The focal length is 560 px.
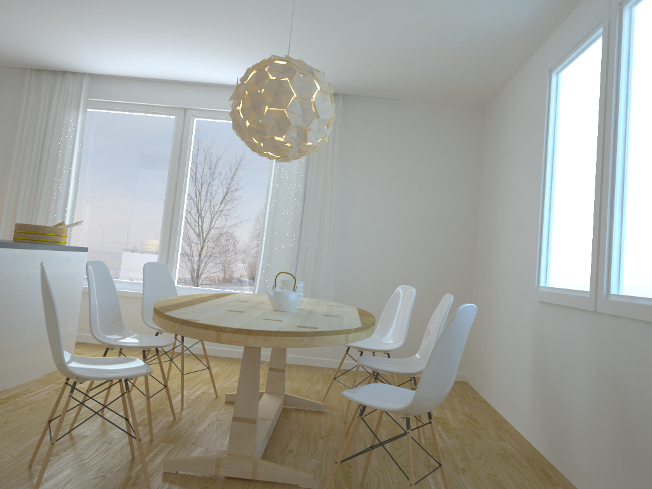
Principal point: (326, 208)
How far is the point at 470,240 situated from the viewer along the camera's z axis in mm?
5562

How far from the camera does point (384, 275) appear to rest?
5561mm

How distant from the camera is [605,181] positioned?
2.73 meters

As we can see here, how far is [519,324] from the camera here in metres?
4.00

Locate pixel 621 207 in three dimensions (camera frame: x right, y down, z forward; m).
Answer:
(1.39, 0.00, 2.66)

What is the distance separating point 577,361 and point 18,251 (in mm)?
3439

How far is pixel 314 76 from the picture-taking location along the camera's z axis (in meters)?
3.24

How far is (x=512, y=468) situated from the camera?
3056 mm

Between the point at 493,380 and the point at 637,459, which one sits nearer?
the point at 637,459

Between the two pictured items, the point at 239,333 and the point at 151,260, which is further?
the point at 151,260

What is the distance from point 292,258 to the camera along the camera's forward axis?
18.0 feet

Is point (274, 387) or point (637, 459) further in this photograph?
point (274, 387)

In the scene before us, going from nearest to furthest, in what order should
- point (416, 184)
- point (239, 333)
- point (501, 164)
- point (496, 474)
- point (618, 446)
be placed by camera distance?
point (239, 333)
point (618, 446)
point (496, 474)
point (501, 164)
point (416, 184)

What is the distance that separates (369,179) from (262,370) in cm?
211

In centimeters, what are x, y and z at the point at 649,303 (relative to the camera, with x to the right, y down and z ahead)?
(131, 38, 228)

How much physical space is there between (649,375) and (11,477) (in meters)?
2.66

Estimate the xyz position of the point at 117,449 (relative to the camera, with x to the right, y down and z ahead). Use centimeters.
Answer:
(-103, 119, 278)

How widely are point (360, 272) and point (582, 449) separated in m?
2.96

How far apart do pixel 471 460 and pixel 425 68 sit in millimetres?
3032

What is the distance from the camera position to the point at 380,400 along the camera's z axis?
2397 mm

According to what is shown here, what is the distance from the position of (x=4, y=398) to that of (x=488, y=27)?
392cm

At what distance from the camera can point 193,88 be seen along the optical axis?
581 centimetres

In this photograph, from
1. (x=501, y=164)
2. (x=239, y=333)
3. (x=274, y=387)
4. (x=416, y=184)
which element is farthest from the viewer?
(x=416, y=184)
